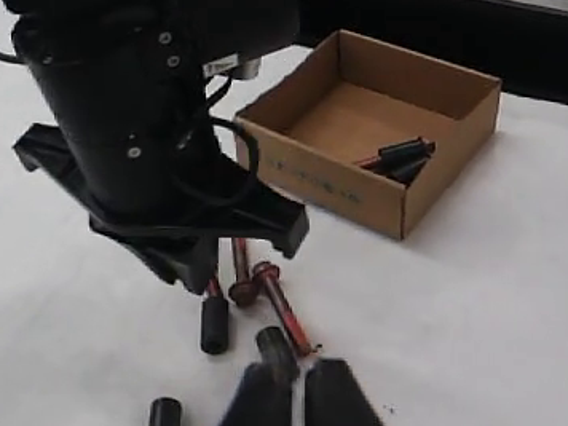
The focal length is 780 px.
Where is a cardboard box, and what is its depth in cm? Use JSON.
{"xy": [452, 157], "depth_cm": 56.5}
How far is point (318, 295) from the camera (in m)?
0.52
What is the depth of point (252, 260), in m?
0.54
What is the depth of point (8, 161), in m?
0.64
